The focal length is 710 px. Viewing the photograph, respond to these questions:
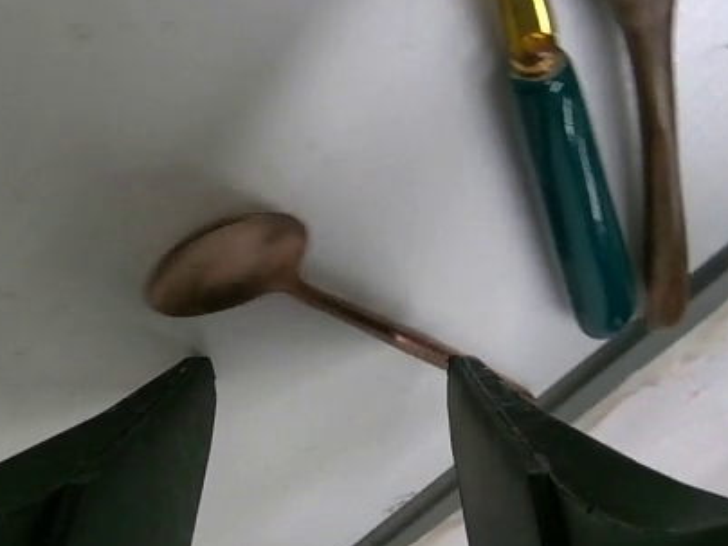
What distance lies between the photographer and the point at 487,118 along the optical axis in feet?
0.410

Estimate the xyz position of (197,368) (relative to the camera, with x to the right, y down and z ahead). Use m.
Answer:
(-0.032, 0.019, 0.136)

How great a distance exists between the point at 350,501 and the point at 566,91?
140mm

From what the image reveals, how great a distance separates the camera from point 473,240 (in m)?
0.146

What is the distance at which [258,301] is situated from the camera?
5.47 inches

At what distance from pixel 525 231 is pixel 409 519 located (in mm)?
127

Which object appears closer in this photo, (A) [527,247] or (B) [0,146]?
(B) [0,146]

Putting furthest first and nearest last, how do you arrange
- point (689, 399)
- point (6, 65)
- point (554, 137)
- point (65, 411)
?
point (689, 399) > point (65, 411) > point (554, 137) > point (6, 65)

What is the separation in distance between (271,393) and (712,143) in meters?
0.110

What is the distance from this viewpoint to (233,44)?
0.101 m

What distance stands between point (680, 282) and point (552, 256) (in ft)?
0.113

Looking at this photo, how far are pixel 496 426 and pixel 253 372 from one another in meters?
0.068

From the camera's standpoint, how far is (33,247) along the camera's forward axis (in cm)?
11.3

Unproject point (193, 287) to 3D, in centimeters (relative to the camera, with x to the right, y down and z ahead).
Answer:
(-3.1, 0.3, 12.7)

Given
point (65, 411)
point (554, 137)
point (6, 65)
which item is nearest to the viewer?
point (6, 65)

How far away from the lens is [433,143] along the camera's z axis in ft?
0.410

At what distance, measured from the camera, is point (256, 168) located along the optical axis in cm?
11.7

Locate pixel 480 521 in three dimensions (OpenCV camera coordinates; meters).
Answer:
(0.018, 0.039, 0.110)

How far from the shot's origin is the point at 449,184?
0.436 feet

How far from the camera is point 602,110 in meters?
0.132

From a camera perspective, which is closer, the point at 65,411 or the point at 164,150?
the point at 164,150

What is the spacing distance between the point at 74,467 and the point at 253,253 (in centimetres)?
5.2

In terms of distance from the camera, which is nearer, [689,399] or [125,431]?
[125,431]
